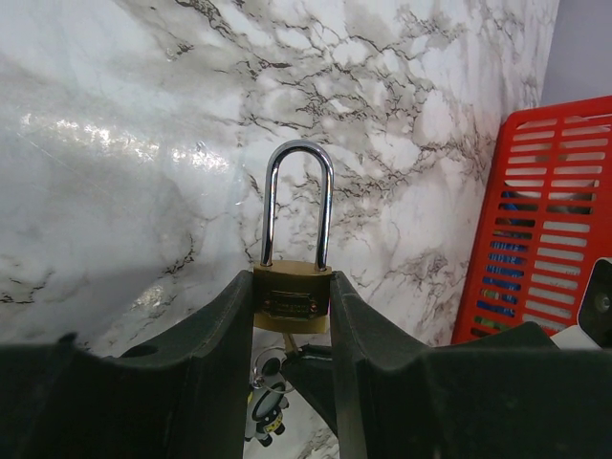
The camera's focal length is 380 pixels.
### At what distance from the camera does the spot at <390, 171> appear in centimeters? Round it. Tell me briefly.
Roughly 28 centimeters from the viewpoint.

### I need the actual distance from the spot at <442, 18> to the spot at <250, 291>, not the on-screen one. I need it in centimeters. Round it. Tell me briefly.
~29 centimeters

### Please report the distance between the lens and the spot at <495, 243>. I need it in centimeters. Round it. Tell me briefly.
About 44 centimeters.

